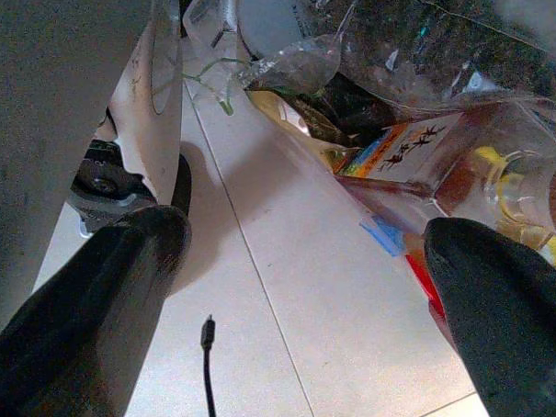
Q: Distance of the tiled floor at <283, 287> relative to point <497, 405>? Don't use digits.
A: four hundred sixty-nine millimetres
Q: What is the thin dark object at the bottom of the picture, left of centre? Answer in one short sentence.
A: It is the end of a black cable with a small connector.
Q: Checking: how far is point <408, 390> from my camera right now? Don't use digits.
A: five hundred forty millimetres
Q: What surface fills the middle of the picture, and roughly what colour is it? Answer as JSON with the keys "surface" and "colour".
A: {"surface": "tiled floor", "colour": "pale grey-white"}
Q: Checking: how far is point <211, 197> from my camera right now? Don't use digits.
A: five hundred forty-two millimetres
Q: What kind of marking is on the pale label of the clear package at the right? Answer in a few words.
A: Dark East Asian characters
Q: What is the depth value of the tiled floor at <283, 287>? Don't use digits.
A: five hundred thirty-six millimetres
